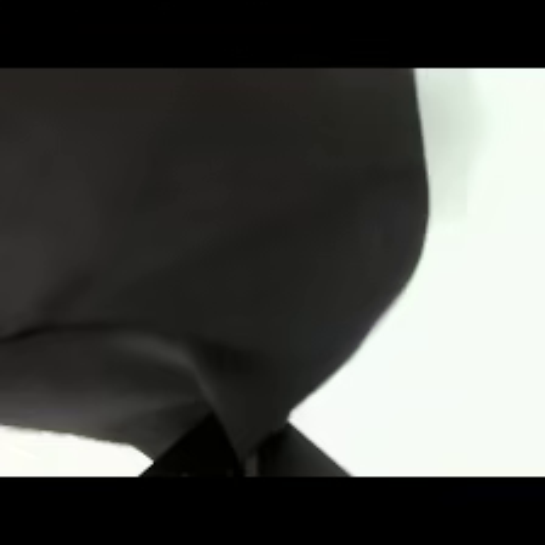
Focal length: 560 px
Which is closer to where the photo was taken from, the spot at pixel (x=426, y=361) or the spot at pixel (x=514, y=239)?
The spot at pixel (x=514, y=239)

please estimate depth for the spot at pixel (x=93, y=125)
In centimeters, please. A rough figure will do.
About 19 centimeters

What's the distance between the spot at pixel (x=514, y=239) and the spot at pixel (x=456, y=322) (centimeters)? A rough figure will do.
About 3 centimeters

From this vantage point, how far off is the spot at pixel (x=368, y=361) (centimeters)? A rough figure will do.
About 21 centimeters

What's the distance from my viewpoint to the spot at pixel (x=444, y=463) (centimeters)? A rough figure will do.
About 22 centimeters

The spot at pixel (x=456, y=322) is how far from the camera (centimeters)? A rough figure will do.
About 18 centimeters

